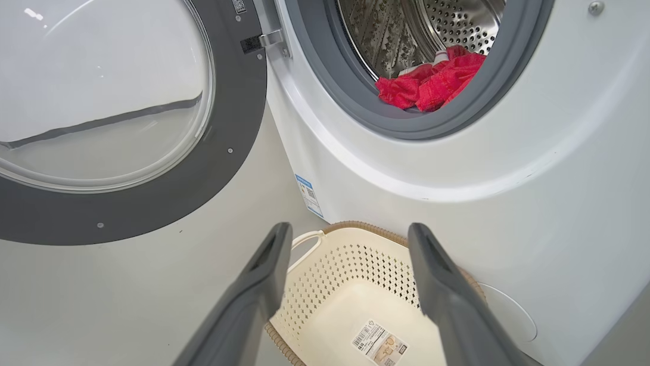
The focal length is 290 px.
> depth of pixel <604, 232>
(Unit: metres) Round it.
approx. 0.21 m
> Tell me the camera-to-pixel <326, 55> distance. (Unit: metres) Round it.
approx. 0.41 m
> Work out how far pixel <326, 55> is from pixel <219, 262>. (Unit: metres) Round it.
approx. 0.50 m
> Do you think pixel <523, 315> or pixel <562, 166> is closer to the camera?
pixel <562, 166>
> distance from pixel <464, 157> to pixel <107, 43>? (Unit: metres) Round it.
approx. 0.44 m
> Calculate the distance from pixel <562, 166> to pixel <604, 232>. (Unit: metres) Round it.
approx. 0.06 m
